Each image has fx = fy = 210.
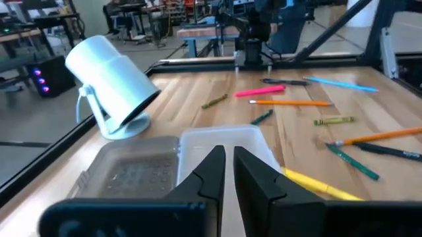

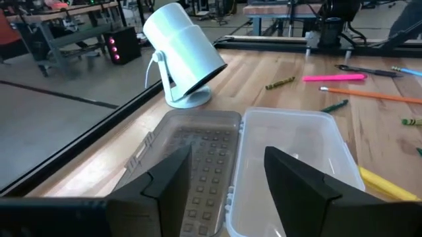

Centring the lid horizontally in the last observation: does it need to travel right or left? left
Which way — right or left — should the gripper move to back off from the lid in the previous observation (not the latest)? right
